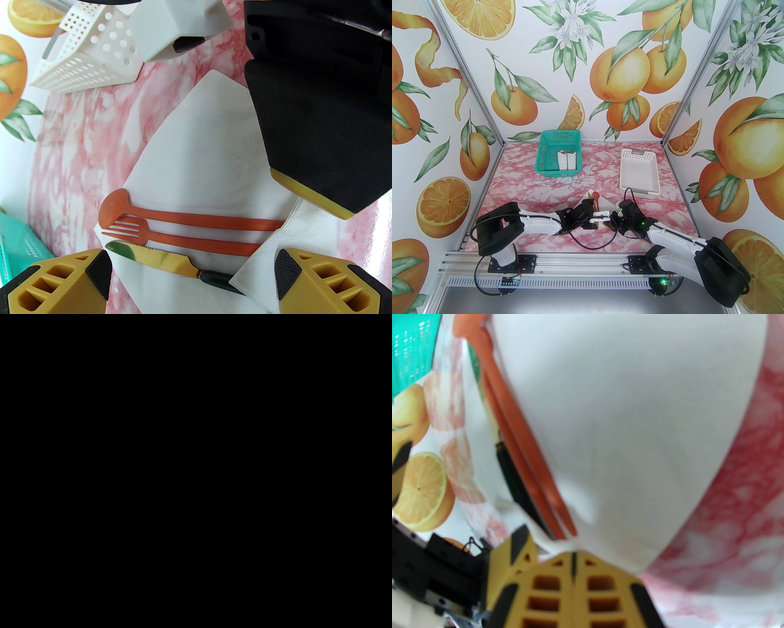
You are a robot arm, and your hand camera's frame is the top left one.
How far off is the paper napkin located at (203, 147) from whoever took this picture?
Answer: Looks like 0.149m.
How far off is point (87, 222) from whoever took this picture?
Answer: Looks like 0.213m.
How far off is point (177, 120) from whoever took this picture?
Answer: Looks like 0.166m.
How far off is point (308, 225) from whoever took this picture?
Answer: Looks like 0.100m.
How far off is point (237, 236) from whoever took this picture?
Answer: Looks like 0.122m.
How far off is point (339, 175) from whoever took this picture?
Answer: Looks like 0.049m.
